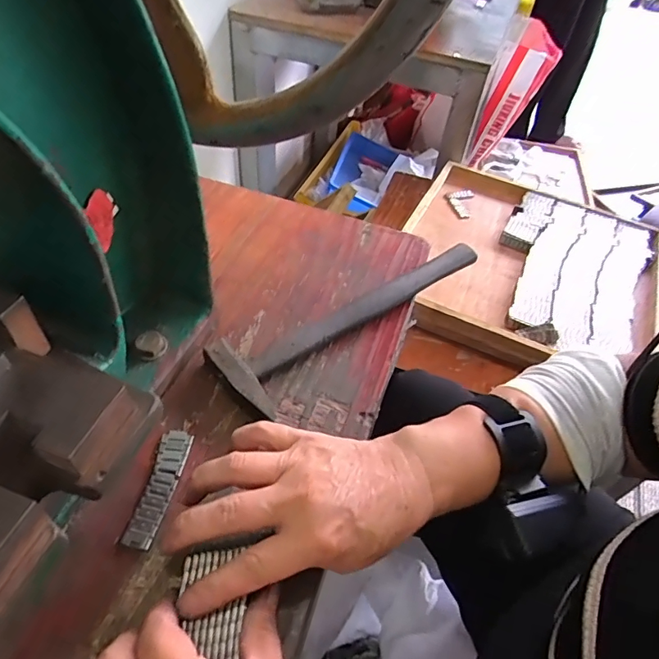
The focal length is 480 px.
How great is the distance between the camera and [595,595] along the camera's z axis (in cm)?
27.2

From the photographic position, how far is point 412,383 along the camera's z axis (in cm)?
55.9

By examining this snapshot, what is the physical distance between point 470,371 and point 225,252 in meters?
0.391

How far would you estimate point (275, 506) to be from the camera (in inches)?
9.89

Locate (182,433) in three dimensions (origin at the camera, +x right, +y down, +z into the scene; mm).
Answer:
(-101, 71, 329)

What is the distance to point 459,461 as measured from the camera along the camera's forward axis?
287 millimetres

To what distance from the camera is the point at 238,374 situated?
347mm

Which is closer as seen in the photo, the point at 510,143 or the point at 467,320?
the point at 467,320

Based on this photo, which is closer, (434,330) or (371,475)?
(371,475)

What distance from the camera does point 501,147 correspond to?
1943mm

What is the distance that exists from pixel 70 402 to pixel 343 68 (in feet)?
0.780

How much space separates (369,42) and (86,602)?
0.350 m

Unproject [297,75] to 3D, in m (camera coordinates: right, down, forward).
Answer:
(-0.068, -0.544, 1.034)

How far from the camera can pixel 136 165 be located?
312 millimetres

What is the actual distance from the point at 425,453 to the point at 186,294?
216 millimetres

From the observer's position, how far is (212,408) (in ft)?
1.150

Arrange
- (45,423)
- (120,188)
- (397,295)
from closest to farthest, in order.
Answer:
1. (45,423)
2. (120,188)
3. (397,295)

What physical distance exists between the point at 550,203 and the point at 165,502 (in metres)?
0.829

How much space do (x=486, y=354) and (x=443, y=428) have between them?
416 millimetres

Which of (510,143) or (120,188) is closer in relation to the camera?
(120,188)

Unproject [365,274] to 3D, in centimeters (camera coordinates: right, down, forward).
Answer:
(3.4, -5.3, 46.4)

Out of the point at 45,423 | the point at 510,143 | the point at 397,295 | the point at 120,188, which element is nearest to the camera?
the point at 45,423

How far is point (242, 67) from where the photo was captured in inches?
39.12
